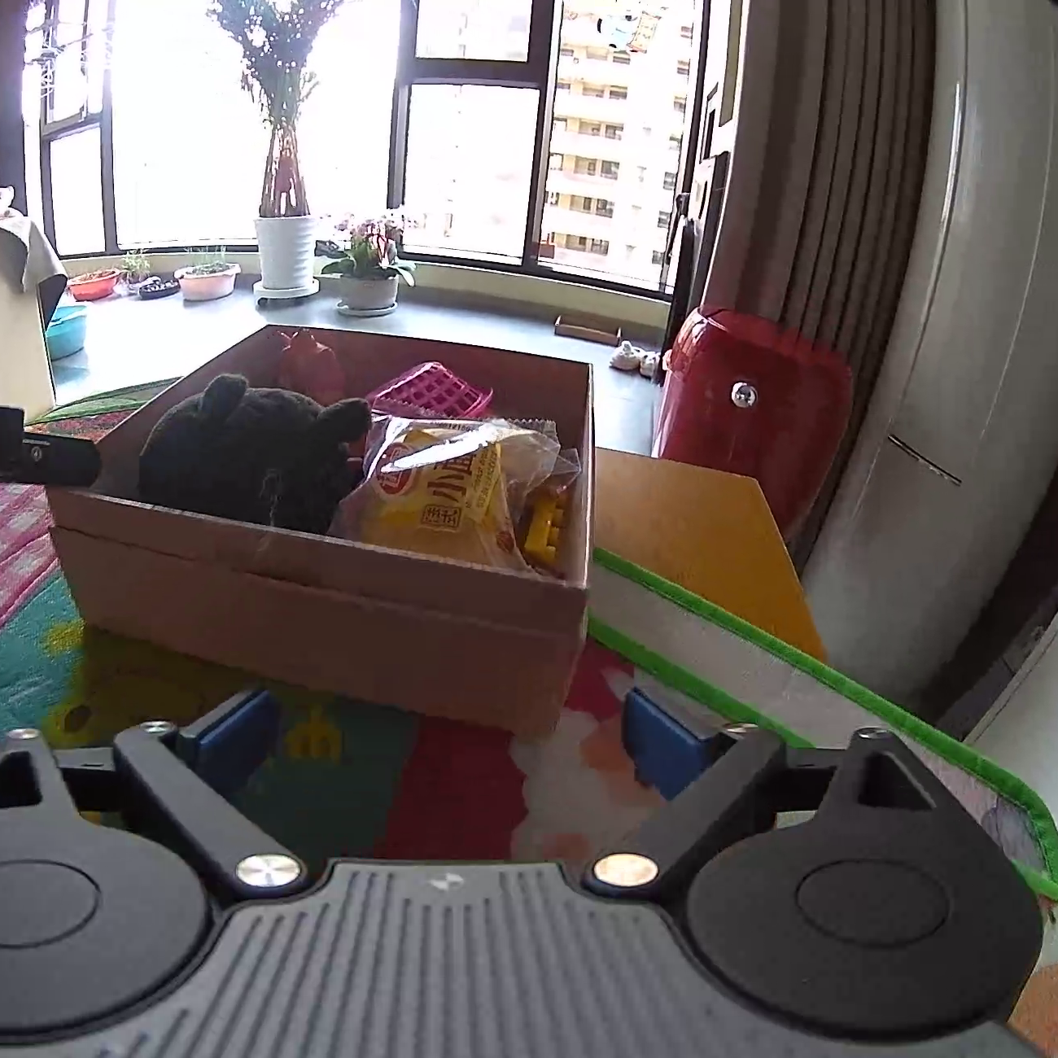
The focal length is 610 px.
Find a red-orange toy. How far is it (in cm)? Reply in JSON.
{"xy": [308, 358], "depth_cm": 31.8}
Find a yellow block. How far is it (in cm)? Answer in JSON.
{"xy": [544, 521], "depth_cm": 22.8}
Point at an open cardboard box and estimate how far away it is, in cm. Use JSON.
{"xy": [356, 593], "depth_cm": 18.1}
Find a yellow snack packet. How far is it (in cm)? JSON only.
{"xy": [439, 505], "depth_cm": 20.0}
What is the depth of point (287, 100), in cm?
209.9
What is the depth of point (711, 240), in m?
1.126
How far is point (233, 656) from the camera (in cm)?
21.4
